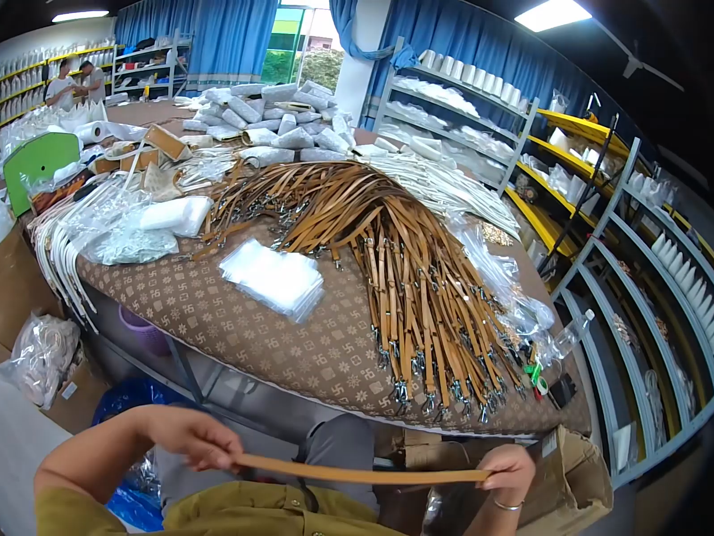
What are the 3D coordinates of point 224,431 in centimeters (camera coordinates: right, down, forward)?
(-13.5, 17.4, 22.9)

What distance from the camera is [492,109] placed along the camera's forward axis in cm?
353.8

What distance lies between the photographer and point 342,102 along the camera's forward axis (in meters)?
3.66

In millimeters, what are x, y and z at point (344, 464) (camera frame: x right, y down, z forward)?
(-15, 428, 489)

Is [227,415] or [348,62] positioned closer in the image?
[227,415]

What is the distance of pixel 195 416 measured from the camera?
0.22 m

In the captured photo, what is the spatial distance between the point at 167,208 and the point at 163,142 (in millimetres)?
428

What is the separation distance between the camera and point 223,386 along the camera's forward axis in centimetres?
101.2

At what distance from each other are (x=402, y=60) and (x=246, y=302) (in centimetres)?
350.5

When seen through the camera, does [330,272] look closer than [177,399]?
Yes

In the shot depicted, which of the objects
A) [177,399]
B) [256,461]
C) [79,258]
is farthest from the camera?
[177,399]

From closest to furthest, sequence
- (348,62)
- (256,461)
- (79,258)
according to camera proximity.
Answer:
1. (256,461)
2. (79,258)
3. (348,62)

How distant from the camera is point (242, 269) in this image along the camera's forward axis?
56.6 centimetres

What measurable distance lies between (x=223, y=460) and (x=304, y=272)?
43.5cm

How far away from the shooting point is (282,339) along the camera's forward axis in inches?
19.31

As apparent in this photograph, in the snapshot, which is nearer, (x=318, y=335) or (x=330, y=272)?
(x=318, y=335)

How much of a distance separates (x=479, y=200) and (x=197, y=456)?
1.57 meters

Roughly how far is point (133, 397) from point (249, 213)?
2.655ft

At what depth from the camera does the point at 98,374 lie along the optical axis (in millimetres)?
608

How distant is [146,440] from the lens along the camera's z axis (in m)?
0.18

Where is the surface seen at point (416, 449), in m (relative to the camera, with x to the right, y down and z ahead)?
(0.228, 0.635, 0.804)

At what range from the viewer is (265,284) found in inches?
21.80

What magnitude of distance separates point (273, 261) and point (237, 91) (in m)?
1.40
